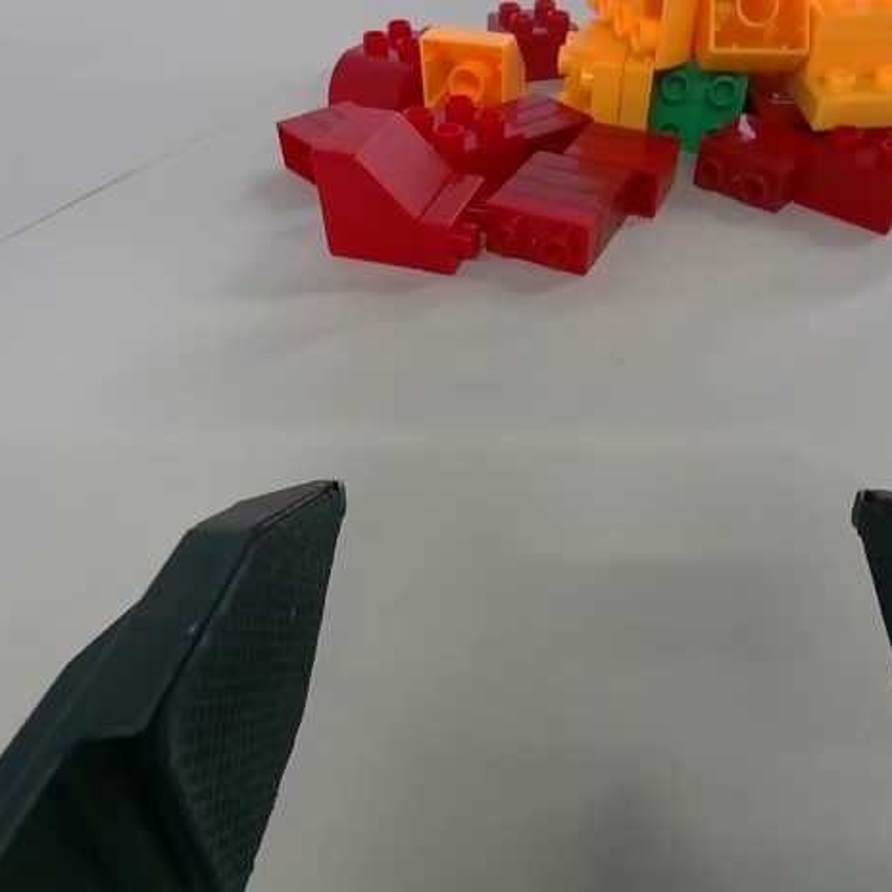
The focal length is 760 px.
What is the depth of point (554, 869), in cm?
10.4
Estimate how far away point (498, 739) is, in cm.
11.5
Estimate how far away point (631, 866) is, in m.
0.104
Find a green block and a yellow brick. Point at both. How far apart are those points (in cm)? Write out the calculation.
Green block: pixel (694, 100), depth ≈ 23.5 cm
Yellow brick: pixel (743, 33), depth ≈ 21.8 cm
Offset in the image plane ≈ 1.6 cm
Depth offset = 23.5 - 21.8 = 1.7 cm
Distance = √(offset in the image plane² + depth offset²) = √(1.6² + 1.7²) = 2.3 cm
